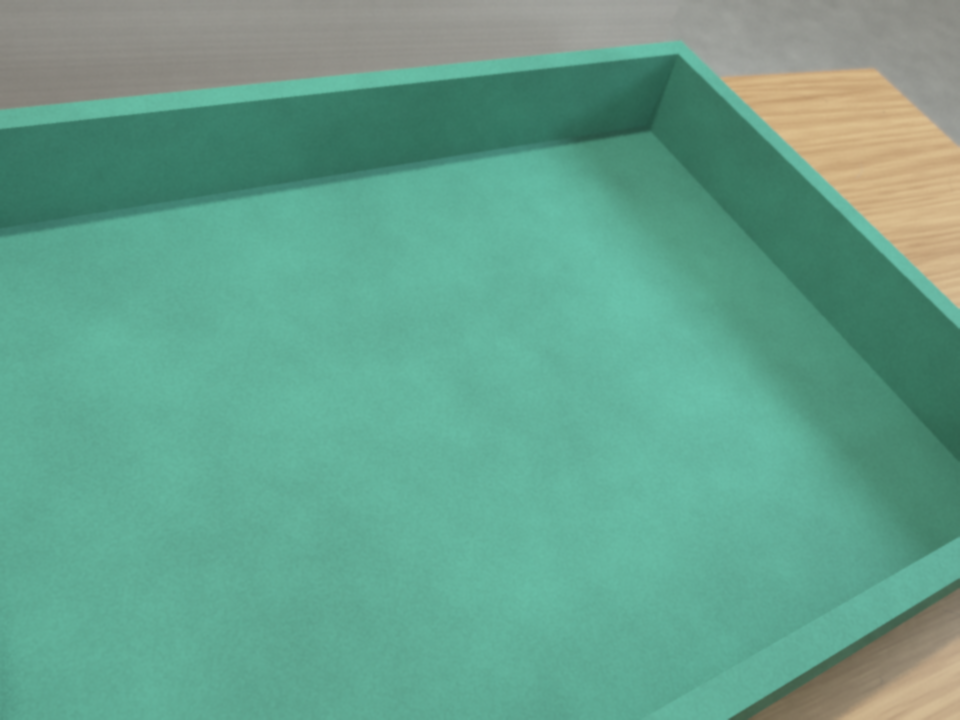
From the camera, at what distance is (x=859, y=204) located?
32.8cm

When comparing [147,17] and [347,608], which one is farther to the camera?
[147,17]

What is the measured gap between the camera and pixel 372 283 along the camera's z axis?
239 mm

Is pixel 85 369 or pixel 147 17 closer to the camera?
pixel 85 369

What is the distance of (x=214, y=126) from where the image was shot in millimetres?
230

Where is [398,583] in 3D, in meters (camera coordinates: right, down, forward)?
(-0.017, 0.045, 0.187)

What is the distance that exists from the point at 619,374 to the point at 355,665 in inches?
4.11

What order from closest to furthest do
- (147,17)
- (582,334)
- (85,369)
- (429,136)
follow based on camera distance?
(85,369) < (582,334) < (429,136) < (147,17)

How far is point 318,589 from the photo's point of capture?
0.182 metres

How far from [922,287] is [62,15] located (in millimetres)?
340

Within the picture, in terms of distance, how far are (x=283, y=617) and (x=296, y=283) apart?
0.293 ft

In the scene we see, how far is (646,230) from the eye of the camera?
0.283 metres

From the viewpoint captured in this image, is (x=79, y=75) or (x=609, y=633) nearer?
(x=609, y=633)

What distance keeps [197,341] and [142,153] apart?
0.050 m

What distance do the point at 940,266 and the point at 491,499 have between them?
200 mm

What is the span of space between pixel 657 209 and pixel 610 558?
13.0 cm

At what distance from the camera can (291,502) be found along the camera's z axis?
19.3cm

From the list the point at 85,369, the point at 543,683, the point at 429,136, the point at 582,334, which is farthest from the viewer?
the point at 429,136

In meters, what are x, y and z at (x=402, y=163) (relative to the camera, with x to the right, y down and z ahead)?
(-0.023, -0.058, 0.274)

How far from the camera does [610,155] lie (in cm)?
30.4

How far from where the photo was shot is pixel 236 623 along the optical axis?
0.173 metres

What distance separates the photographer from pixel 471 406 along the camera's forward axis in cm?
22.1

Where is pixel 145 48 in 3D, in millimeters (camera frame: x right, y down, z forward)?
(-146, -136, 403)
